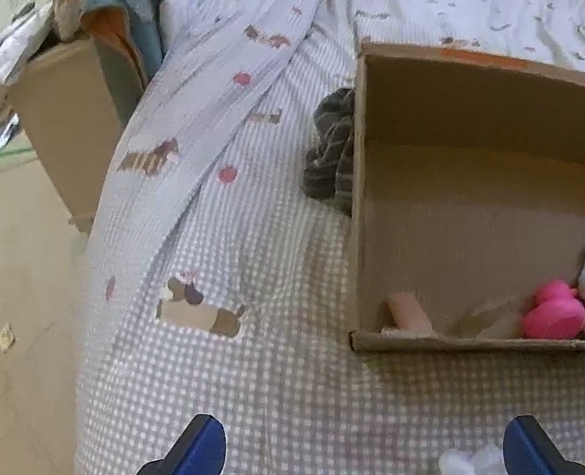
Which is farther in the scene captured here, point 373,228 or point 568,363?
point 373,228

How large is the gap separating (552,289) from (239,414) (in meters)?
0.239

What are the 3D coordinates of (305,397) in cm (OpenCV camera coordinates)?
(0.6, 9.8, 24.6)

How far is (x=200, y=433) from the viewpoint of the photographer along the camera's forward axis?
99mm

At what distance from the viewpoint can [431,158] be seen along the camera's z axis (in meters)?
0.339

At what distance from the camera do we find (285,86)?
55.4 centimetres

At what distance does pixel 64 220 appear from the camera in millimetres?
1227

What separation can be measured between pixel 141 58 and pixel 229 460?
498 mm

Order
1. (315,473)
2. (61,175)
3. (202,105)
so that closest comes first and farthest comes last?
1. (315,473)
2. (202,105)
3. (61,175)

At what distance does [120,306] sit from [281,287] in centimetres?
14.2

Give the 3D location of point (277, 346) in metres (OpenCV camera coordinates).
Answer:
(-0.011, 0.072, 0.273)

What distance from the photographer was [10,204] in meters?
1.394

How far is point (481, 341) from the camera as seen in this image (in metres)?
0.190

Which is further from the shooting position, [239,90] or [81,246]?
[81,246]

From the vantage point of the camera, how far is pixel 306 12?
0.718 meters

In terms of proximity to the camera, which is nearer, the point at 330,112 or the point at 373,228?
the point at 373,228

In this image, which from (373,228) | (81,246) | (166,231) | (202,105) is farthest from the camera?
(81,246)

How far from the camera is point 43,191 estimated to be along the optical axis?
1.372 meters

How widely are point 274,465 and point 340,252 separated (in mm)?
173

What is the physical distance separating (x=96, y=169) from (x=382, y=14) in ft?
2.295

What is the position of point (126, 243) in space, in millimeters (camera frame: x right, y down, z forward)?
(-166, 1, 396)

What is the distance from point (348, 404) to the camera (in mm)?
240

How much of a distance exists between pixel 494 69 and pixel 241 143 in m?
0.286
